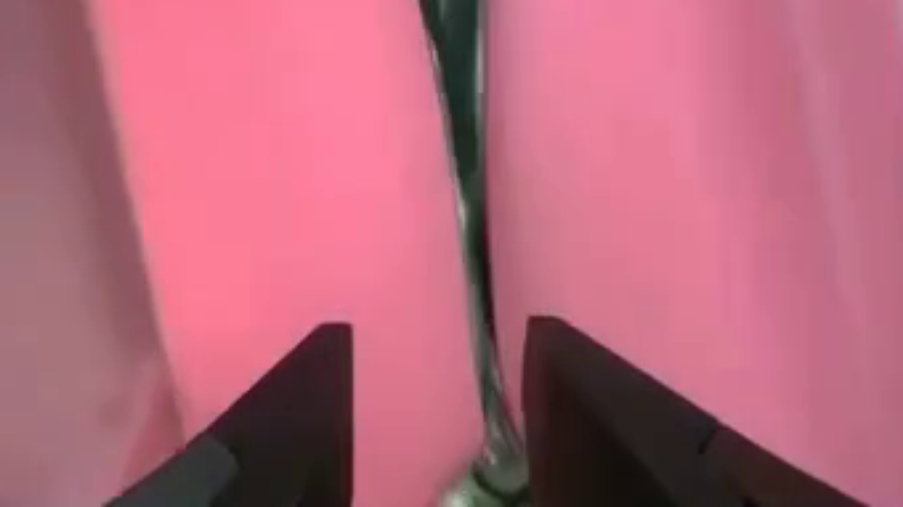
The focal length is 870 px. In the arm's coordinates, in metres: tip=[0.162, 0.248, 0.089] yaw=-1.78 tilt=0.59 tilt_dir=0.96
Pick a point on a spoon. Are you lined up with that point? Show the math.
Spoon: pixel (471, 216)
Going straight down, the gripper lands at: (604, 258)
Gap right in the picture: about -0.027 m
Gap up in the picture: about 0.008 m
Picture right, in the arm's axes = (cos(yaw), sin(yaw)) = (cos(-1.78), sin(-1.78)) = (-0.208, -0.978)
Picture up, in the arm's axes = (-sin(yaw), cos(yaw)) = (0.978, -0.208)
Move = gap right * picture right + gap up * picture up = -0.027 * (-0.208, -0.978) + 0.008 * (0.978, -0.208) = (0.013, 0.025) m
New position = tip + move = (0.162, 0.248) + (0.013, 0.025) = (0.175, 0.273) m
Distance to move = sqrt(0.013^2 + 0.025^2) = 0.028 m
Lined up (within 0.02 m)? 0.028 >= 0.02, so no
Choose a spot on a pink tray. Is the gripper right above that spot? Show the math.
Pink tray: pixel (707, 131)
Going straight down, the gripper lands at: (604, 258)
Gap right in the picture: about 0.018 m
Gap up in the picture: about 0.026 m
Picture right, in the arm's axes = (cos(yaw), sin(yaw)) = (cos(-1.78), sin(-1.78)) = (-0.208, -0.978)
Picture up, in the arm's axes = (-sin(yaw), cos(yaw)) = (0.978, -0.208)
Move = gap right * picture right + gap up * picture up = 0.018 * (-0.208, -0.978) + 0.026 * (0.978, -0.208) = (0.022, -0.023) m
New position = tip + move = (0.162, 0.248) + (0.022, -0.023) = (0.184, 0.225) m
Distance to move = sqrt(0.022^2 + (-0.023)^2) = 0.032 m
Lined up (within 0.02 m)? 0.032 >= 0.02, so no
